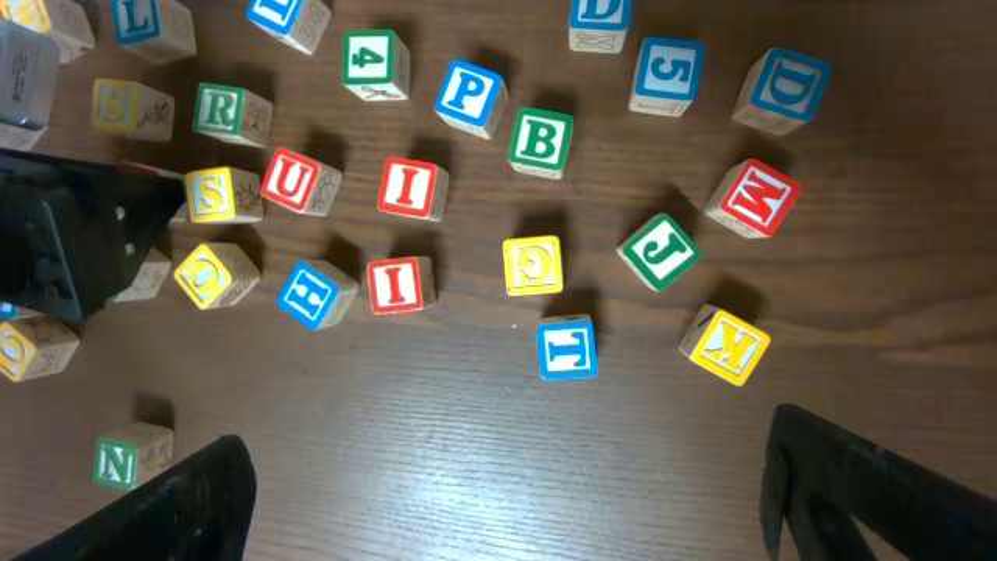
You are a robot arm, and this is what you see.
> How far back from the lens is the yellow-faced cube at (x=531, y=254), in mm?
270 mm from the camera.
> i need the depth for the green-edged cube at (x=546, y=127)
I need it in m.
Maybe 0.266 m.
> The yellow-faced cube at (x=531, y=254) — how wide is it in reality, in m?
About 0.029 m, judging by the image.
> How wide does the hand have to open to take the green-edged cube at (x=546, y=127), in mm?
30 mm, roughly.
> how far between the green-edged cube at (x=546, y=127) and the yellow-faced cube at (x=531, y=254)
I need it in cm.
approx 6.8 cm
